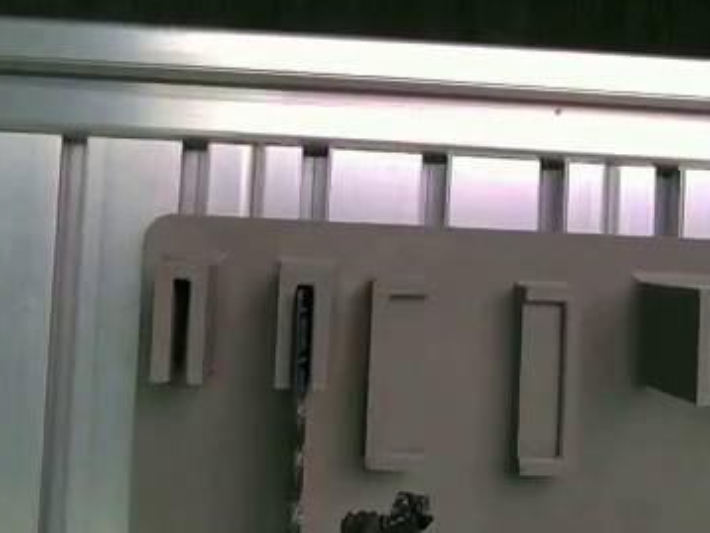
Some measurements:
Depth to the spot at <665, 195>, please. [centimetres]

~27.1 cm.

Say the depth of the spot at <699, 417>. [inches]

~10.4 in.

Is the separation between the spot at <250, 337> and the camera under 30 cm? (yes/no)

Yes.

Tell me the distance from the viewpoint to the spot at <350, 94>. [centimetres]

~26.1 cm.

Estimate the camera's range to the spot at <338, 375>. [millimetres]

~254 mm.

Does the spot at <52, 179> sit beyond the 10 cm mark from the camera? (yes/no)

Yes.

